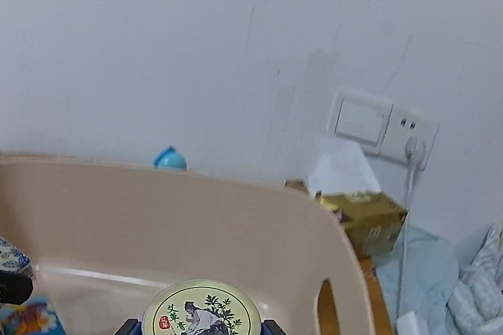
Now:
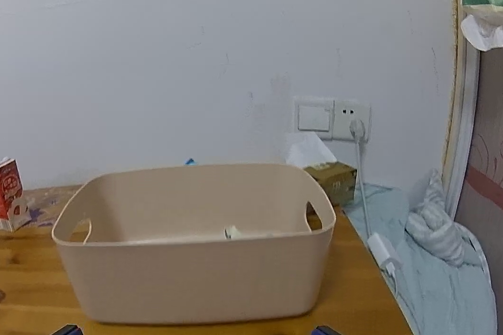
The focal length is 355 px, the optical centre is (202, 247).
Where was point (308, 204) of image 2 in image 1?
[326, 283]
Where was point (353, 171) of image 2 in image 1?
[402, 213]
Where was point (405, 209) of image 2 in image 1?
[453, 277]
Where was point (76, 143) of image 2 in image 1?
[39, 102]
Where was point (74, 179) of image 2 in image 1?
[34, 146]
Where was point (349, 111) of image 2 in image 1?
[408, 124]
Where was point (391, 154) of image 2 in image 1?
[449, 194]
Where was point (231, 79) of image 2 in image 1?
[253, 45]
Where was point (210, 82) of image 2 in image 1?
[223, 45]
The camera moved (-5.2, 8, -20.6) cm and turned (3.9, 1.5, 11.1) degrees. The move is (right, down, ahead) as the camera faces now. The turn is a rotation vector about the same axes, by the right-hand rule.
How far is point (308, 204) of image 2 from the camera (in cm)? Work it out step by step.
Same point in image 1: (326, 283)
Lens distortion: too large to triangulate
Depth by eye ~ 44.9 cm
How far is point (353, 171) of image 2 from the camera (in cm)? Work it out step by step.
Same point in image 1: (402, 213)
Lens distortion: too large to triangulate
Depth by eye ~ 60.4 cm
